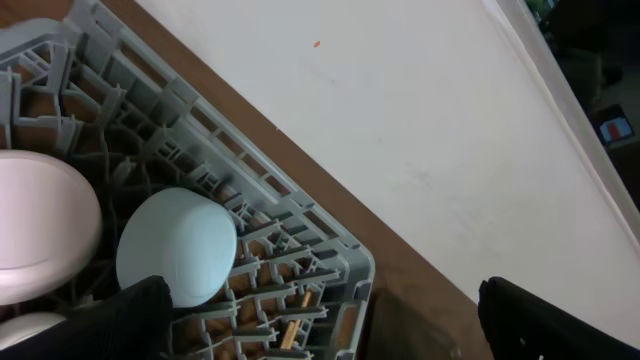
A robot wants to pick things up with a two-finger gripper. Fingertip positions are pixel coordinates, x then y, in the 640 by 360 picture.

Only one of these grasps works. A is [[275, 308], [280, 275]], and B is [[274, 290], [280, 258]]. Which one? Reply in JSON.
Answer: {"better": "A", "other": "finger_hits_object"}

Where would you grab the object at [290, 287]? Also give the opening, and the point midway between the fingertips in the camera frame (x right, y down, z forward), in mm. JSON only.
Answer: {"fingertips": [[274, 307], [279, 277]], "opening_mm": 41, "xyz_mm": [-61, 151, 440]}

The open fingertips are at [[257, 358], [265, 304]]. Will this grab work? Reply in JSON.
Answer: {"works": true}

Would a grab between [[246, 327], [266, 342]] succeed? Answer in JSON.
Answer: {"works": true}

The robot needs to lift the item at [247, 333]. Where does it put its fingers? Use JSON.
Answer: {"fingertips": [[245, 309], [275, 351]]}

